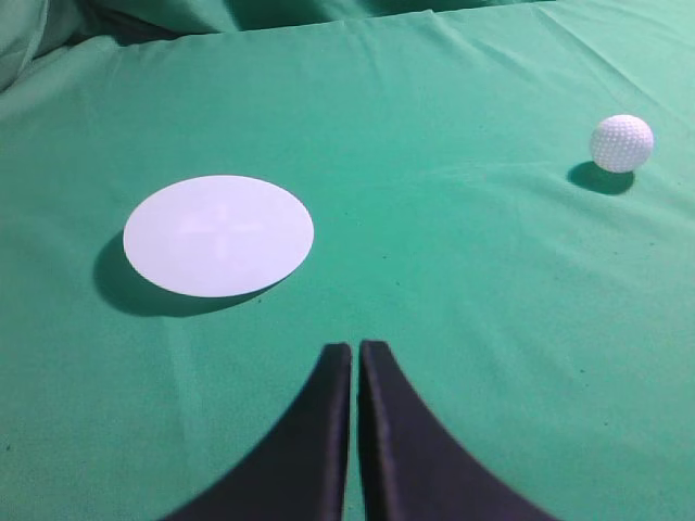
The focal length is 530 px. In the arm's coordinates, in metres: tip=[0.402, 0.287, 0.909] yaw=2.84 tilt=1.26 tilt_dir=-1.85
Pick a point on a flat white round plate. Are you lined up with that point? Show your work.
Flat white round plate: pixel (218, 234)
Spot straight below the gripper: below the image
Gap right in the image: about -0.091 m
Gap up in the image: about 0.193 m
Image right, in the arm's axes = (cos(yaw), sin(yaw)) = (cos(2.84), sin(2.84)) = (-0.955, 0.297)
Image up, in the arm's axes = (-sin(yaw), cos(yaw)) = (-0.297, -0.955)
Move = gap right * image right + gap up * image up = -0.091 * (-0.955, 0.297) + 0.193 * (-0.297, -0.955) = (0.030, -0.211) m
Target = tip + move = (0.402, 0.287) + (0.030, -0.211) = (0.432, 0.076) m
Length of the move = sqrt(0.030^2 + (-0.211)^2) = 0.213 m
Lined up (within 0.02 m)? 0.213 >= 0.02, so no
